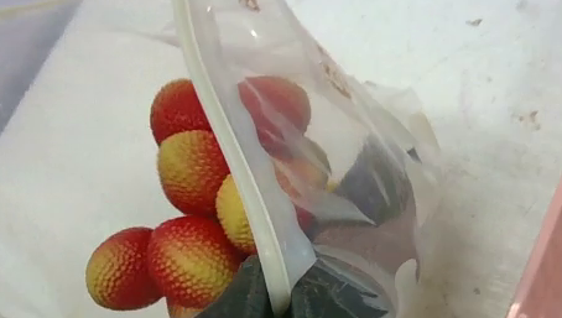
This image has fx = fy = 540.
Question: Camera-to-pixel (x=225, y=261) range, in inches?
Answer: about 7.5 in

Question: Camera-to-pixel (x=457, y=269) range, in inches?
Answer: about 14.0 in

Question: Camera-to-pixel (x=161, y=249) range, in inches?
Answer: about 7.8 in

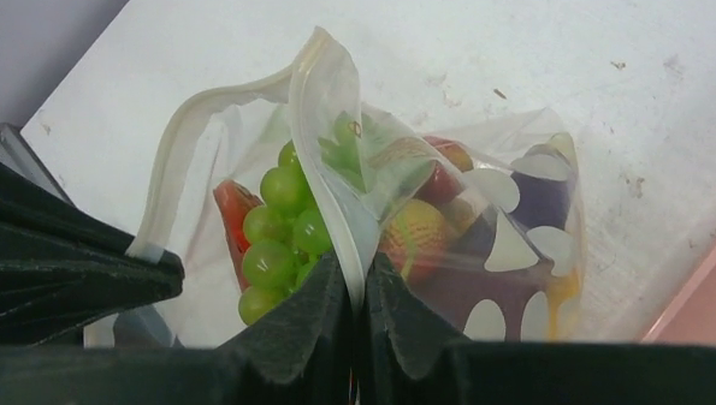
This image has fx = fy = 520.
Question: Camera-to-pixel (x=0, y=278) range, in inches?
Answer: about 6.6 in

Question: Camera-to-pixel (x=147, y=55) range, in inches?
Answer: about 21.6 in

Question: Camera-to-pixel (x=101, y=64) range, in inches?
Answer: about 22.3 in

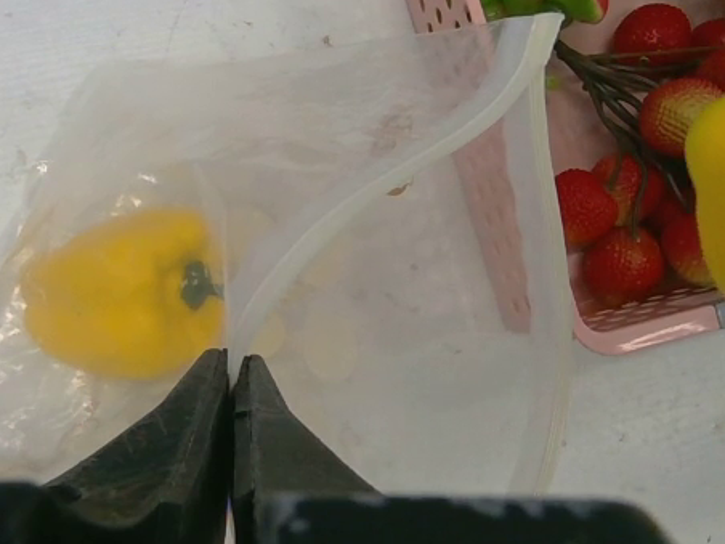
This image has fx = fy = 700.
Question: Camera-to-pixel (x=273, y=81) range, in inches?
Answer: about 14.6 in

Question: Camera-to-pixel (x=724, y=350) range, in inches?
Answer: about 16.3 in

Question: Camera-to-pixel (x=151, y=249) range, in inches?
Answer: about 10.6 in

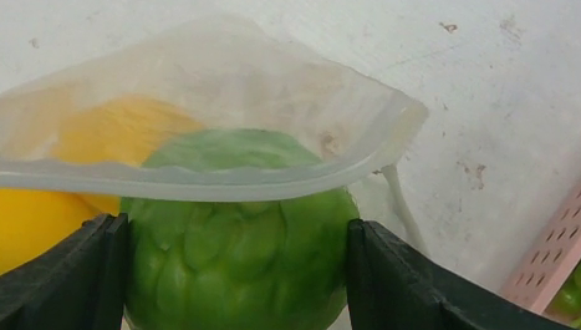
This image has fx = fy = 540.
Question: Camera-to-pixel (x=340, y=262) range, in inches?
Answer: about 5.6 in

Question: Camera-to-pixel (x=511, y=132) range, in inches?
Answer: about 13.6 in

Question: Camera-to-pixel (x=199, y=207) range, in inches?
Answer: about 5.0 in

